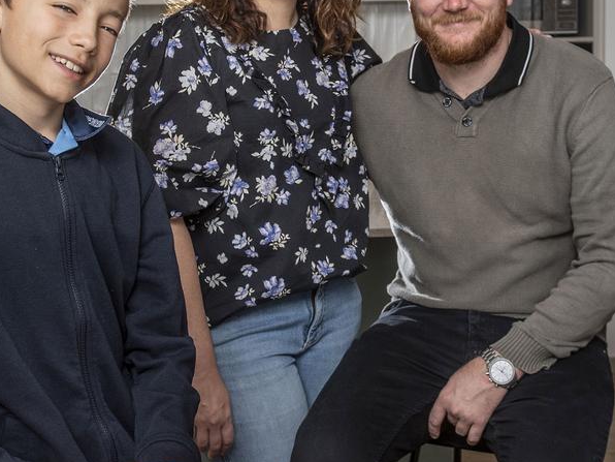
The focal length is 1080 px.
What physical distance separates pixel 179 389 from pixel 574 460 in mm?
664

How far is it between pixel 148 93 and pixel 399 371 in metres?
0.64

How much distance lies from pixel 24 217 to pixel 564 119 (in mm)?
962

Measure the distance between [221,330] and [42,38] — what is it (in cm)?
66

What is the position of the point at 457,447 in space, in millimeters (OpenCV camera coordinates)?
(265, 380, 1902)

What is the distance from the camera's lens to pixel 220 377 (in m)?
1.84

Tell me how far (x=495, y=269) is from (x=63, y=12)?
91 cm

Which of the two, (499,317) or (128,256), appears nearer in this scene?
(128,256)

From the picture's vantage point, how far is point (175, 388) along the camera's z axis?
1434 mm

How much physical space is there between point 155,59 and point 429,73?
19.9 inches

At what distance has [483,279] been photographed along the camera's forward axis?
6.31ft

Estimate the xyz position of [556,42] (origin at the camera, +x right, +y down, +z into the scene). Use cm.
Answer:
(45, -34, 194)

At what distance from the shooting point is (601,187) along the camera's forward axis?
1.83 meters

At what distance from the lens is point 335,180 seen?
6.20 feet

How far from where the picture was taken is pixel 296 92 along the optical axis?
184 cm

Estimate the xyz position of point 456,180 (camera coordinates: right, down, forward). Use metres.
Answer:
(0.27, -0.09, 1.92)

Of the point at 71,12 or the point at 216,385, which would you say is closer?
the point at 71,12

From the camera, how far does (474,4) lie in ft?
6.18

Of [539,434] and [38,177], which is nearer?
[38,177]

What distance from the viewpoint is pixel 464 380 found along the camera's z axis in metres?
1.80

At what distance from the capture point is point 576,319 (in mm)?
1810
